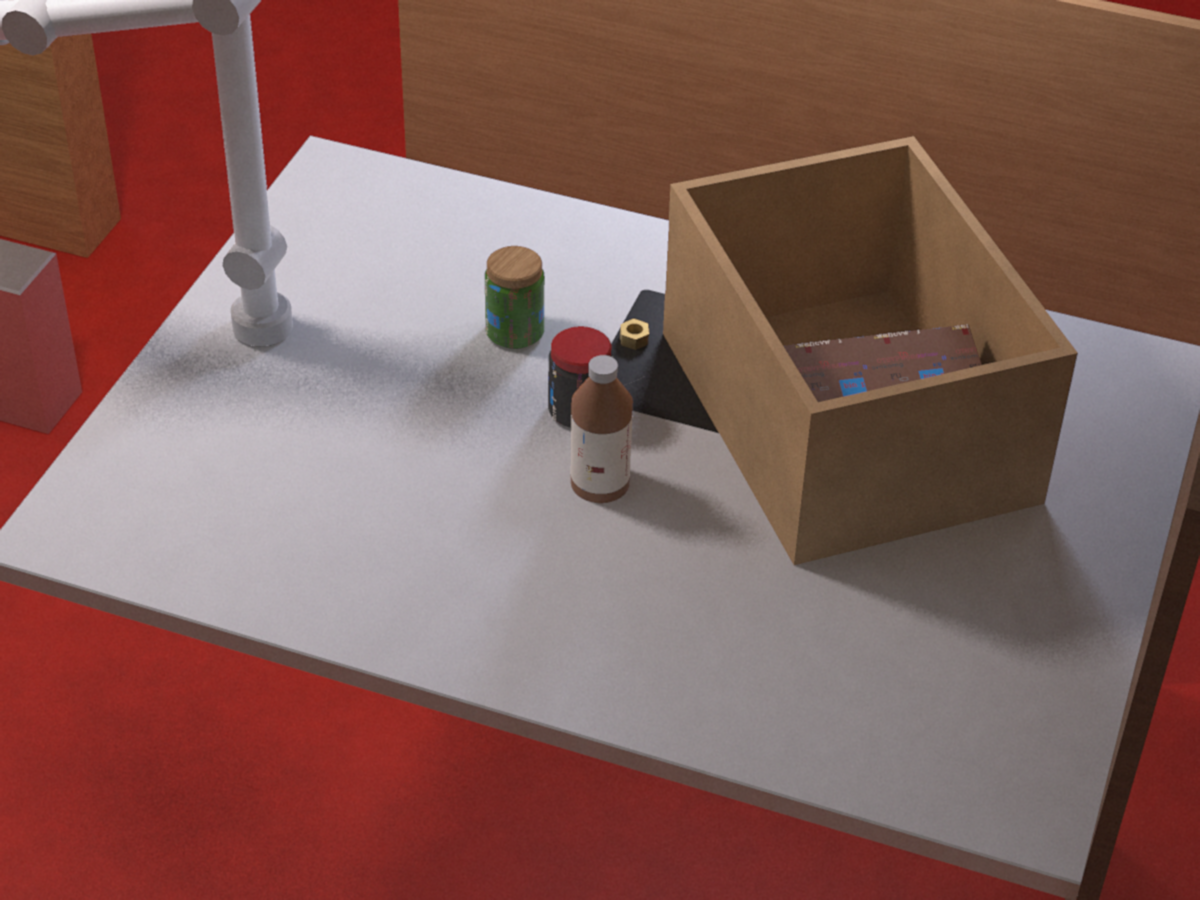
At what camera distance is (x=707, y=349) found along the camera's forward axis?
2523mm

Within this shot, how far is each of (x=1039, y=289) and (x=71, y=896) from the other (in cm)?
161.1

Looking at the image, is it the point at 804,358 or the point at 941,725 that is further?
the point at 804,358

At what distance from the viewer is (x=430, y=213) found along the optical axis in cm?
283.3

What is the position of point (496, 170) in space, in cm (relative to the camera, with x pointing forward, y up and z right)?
(329.6, 41.0, -15.2)

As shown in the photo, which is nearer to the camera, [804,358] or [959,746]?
[959,746]

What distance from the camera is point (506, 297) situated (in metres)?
2.588

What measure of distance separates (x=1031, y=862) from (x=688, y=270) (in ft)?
2.555

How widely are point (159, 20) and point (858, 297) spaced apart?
89.8 centimetres

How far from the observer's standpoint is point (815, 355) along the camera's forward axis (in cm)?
246.2

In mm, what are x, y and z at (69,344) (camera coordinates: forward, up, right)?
(3890, 182, -918)

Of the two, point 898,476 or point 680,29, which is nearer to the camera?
point 898,476

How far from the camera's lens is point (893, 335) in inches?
97.57

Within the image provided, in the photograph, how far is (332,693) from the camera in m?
3.491

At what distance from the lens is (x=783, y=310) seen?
269.6 centimetres

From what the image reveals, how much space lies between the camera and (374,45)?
4.798 m

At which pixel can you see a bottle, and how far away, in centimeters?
[601,434], 239.2 centimeters

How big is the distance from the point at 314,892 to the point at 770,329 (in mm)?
1302
